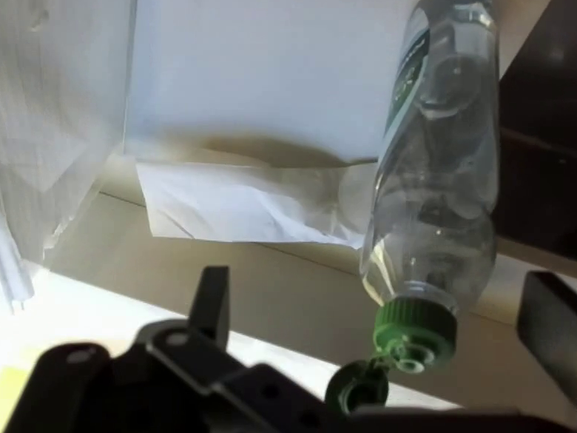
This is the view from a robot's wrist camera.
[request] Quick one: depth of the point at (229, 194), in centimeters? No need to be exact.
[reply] Approximately 45 cm.
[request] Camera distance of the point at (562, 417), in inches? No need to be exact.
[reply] The depth is 20 in.
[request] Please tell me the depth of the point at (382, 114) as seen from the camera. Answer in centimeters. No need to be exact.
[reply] Roughly 40 cm from the viewpoint.
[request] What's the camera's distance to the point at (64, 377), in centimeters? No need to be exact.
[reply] The camera is 10 cm from the point at (64, 377).
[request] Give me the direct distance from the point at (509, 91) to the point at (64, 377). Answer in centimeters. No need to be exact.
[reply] About 54 cm, straight-line.
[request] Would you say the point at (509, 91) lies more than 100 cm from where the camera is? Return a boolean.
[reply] False
